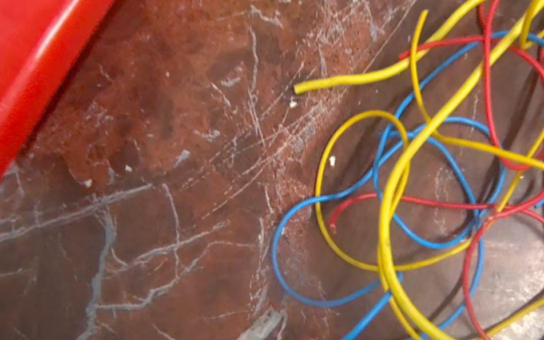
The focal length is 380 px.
Measured from the camera, the surface at (x=493, y=94) is 14.2 cm away.
The distance from the camera to the surface at (x=446, y=255) is 12.9 cm.
The range from the camera to the surface at (x=377, y=157) is 13.3 cm.
From the lens, the surface at (x=5, y=90) is about 13.0 cm away.
The surface at (x=58, y=299) lies at roughly 14.9 cm from the camera.
The surface at (x=411, y=274) and the surface at (x=493, y=94) are 7.2 cm apart.
A straight line from the surface at (x=58, y=299) to the surface at (x=446, y=255) would be 14.2 cm long.
From where the picture was taken, the surface at (x=411, y=274) is about 13.2 cm away.
